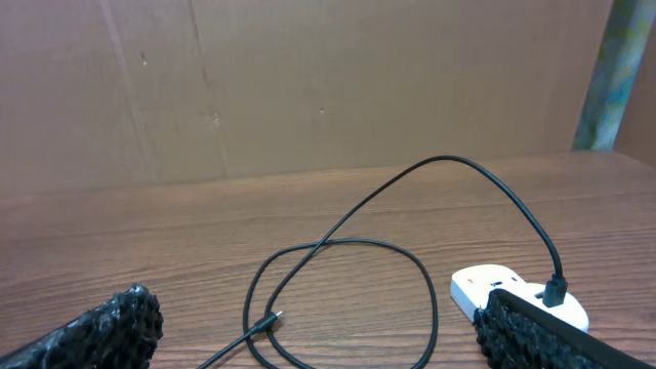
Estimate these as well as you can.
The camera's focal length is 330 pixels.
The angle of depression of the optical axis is 26 deg.
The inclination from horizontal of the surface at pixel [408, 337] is 0 deg.
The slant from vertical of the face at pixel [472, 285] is 84 deg.
